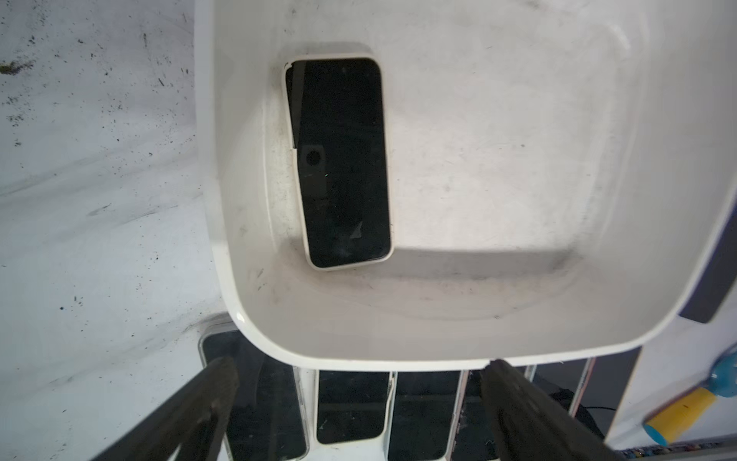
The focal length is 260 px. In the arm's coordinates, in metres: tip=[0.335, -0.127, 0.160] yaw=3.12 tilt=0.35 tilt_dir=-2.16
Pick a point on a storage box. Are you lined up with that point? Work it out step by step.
Storage box: pixel (398, 331)
Spot straight below the gripper: (334, 262)
Error right in the picture ≈ 0.043 m
Error up in the picture ≈ -0.039 m
Picture right, in the arm's axes = (cos(yaw), sin(yaw)) = (cos(3.12), sin(3.12)) = (-1.000, 0.022)
Picture up, in the arm's axes = (-sin(yaw), cos(yaw)) = (-0.022, -1.000)
Move = error right × picture right + error up × picture up = 0.043 × (-1.000, 0.022) + (-0.039) × (-0.022, -1.000) = (-0.042, 0.040) m
New position = tip + move = (0.335, -0.127) + (-0.042, 0.040) = (0.293, -0.087) m
Length of the move = √((-0.042)² + 0.040²) = 0.058 m
Lined up (within 0.02 m)? 0.058 ≥ 0.02, so no
